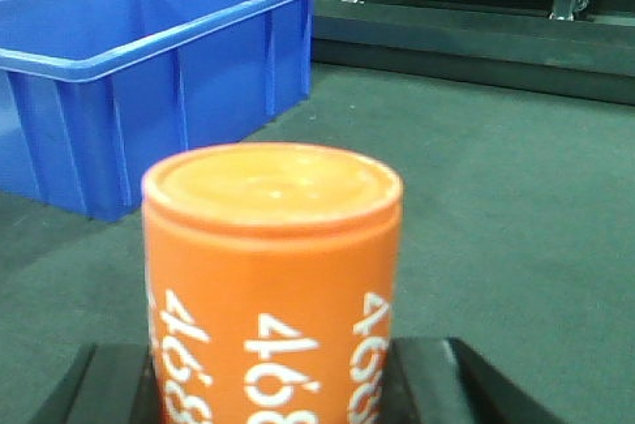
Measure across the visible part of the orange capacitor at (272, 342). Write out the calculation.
Actual size ≈ 3.8 cm
Opposite edges: (150, 342), (387, 342)
Apparent size = 387 - 150 = 237 px
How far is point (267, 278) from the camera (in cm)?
8.9
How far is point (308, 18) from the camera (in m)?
0.908
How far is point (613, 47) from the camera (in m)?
0.839
